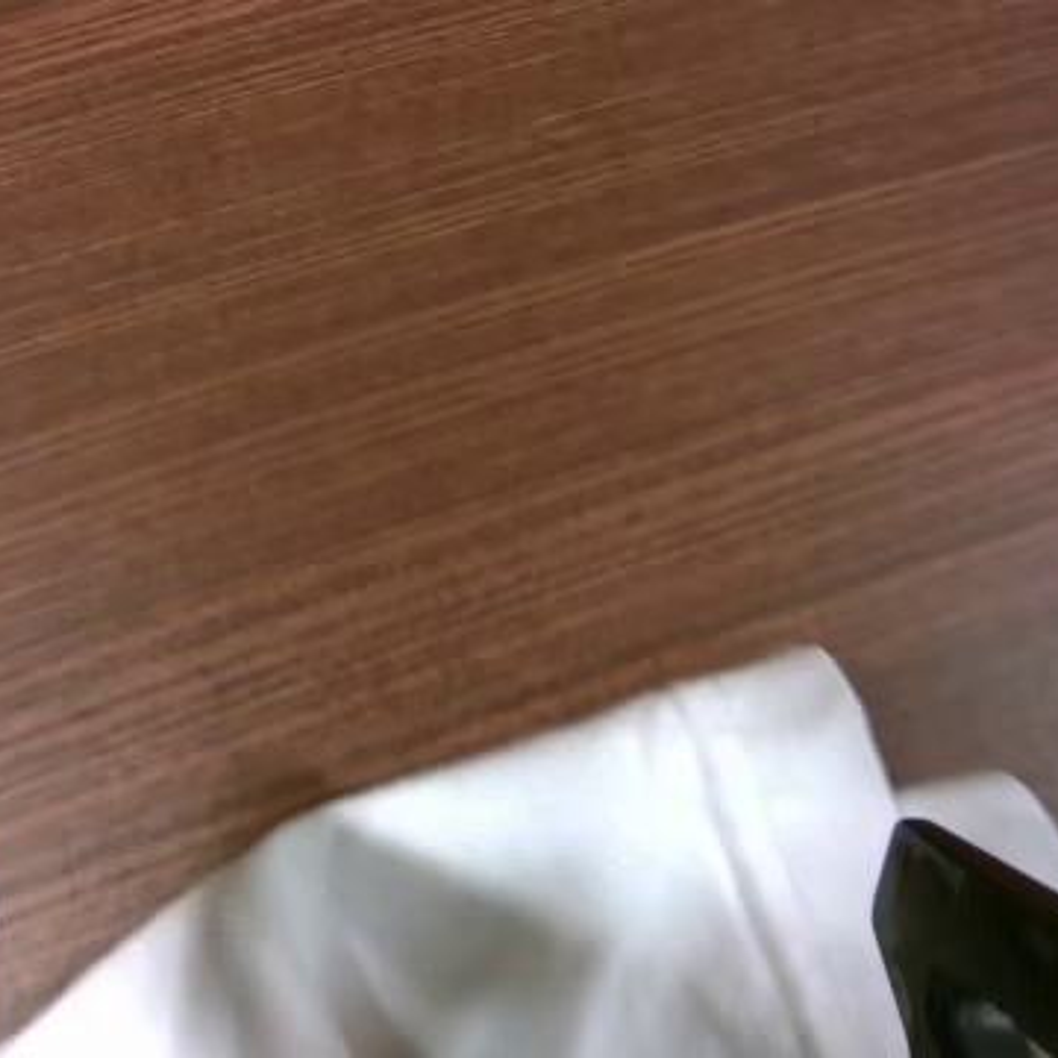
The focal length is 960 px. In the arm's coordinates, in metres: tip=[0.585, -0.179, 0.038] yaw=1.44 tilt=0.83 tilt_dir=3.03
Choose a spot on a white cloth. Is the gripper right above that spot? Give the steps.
White cloth: at (592, 894)
Spot straight below the gripper: (440, 881)
Offset right in the picture: about 0.022 m
Offset up in the picture: about -0.001 m
Picture right, in the arm's axes = (cos(yaw), sin(yaw)) = (cos(1.44), sin(1.44)) = (0.130, 0.991)
Picture up, in the arm's axes = (-sin(yaw), cos(yaw)) = (-0.991, 0.130)
Move = offset right * picture right + offset up * picture up = 0.022 * (0.130, 0.991) + (-0.001) * (-0.991, 0.130) = (0.004, 0.022) m
Target = tip + move = (0.585, -0.179) + (0.004, 0.022) = (0.589, -0.157) m
Distance to move = sqrt(0.004^2 + 0.022^2) = 0.022 m
Lined up (within 0.02 m)? 0.022 >= 0.02, so no
